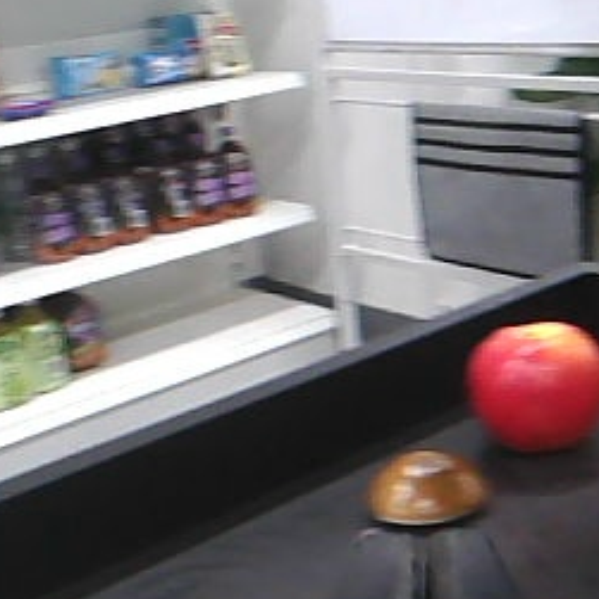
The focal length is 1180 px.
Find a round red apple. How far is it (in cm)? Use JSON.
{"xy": [538, 375], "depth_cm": 80.4}
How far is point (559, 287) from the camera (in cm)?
99.5
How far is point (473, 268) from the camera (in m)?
2.235
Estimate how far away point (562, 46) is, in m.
1.930
